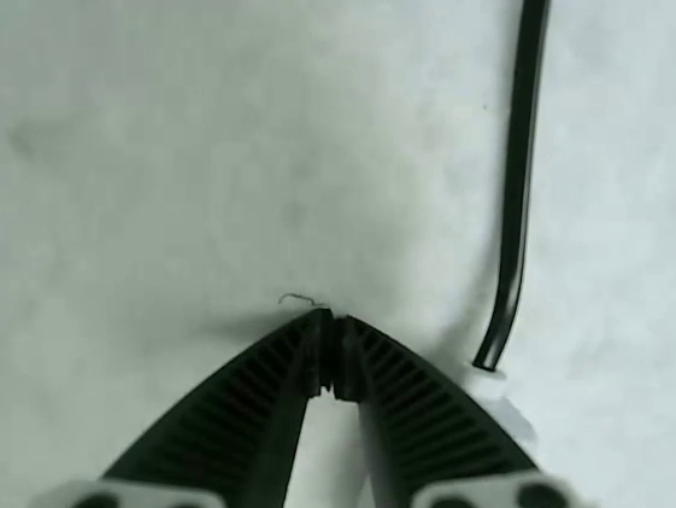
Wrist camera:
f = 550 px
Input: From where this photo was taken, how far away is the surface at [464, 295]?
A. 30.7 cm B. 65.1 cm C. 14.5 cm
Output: C. 14.5 cm
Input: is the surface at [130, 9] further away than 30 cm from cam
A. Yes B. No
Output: B. No
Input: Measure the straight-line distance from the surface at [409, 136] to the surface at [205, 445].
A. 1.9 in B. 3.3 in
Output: B. 3.3 in
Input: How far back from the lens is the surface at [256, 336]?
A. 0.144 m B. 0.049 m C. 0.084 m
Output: A. 0.144 m
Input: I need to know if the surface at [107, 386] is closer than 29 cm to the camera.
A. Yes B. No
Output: A. Yes
